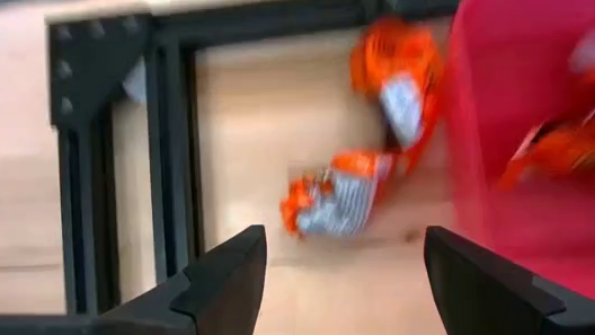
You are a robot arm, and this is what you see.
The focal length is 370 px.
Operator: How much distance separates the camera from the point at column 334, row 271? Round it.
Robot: 19 cm
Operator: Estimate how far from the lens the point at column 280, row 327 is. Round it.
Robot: 20 cm
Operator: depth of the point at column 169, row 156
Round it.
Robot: 20 cm
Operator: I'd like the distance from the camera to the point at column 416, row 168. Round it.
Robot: 19 cm
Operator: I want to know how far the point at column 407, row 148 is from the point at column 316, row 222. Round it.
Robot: 6 cm
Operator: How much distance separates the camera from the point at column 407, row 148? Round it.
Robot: 18 cm
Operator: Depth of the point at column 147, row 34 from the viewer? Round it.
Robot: 20 cm
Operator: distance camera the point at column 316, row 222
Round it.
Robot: 18 cm
